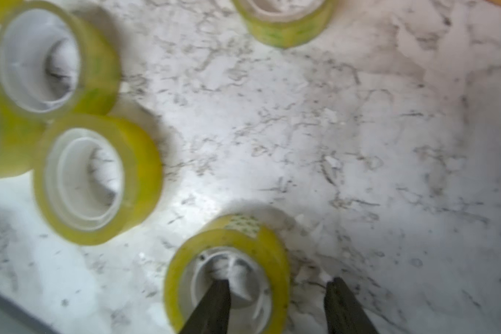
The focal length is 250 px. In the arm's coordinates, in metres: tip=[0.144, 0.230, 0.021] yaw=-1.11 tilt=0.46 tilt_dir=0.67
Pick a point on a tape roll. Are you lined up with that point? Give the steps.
Tape roll: pixel (236, 251)
Going straight down, the gripper lands at: (281, 298)
Error right in the image ~ -0.016 m
Error up in the image ~ 0.018 m
Image right, in the arm's axes = (cos(yaw), sin(yaw)) = (cos(-1.11), sin(-1.11)) = (0.445, -0.896)
Image up, in the arm's axes = (-sin(yaw), cos(yaw)) = (0.896, 0.445)
Move = error right * image right + error up * image up = -0.016 * (0.445, -0.896) + 0.018 * (0.896, 0.445) = (0.009, 0.022) m
Goal = tip + move = (0.144, 0.230) + (0.009, 0.022) = (0.153, 0.252) m
Distance to move = sqrt(0.009**2 + 0.022**2) = 0.024 m
Lined up (within 0.02 m)? 0.024 >= 0.02, so no
